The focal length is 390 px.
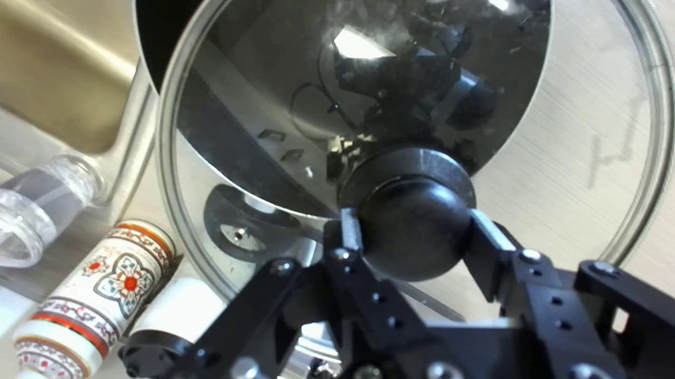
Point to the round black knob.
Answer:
[413,237]

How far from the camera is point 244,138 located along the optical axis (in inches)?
8.46

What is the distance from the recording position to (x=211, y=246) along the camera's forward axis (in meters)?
0.231

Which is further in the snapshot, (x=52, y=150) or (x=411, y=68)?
(x=52, y=150)

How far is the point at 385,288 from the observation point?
10.1 centimetres

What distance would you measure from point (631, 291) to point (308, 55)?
0.527ft

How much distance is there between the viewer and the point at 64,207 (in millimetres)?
432

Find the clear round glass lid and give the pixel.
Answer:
[326,116]

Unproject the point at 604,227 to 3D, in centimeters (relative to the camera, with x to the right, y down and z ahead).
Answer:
(26.3, 3.7, 38.4)

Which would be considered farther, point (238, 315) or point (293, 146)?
point (293, 146)

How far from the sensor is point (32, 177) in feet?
1.368

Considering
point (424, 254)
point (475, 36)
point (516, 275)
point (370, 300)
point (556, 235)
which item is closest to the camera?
point (370, 300)

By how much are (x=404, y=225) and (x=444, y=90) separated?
0.082 m

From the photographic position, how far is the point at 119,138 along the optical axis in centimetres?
43.2

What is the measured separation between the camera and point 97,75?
1.749ft

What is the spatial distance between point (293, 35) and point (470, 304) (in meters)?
0.414

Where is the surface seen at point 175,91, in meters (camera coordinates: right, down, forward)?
(-0.083, -0.050, 0.197)

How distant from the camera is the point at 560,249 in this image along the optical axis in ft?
1.341

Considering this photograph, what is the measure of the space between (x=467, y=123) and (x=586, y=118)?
7.33 inches
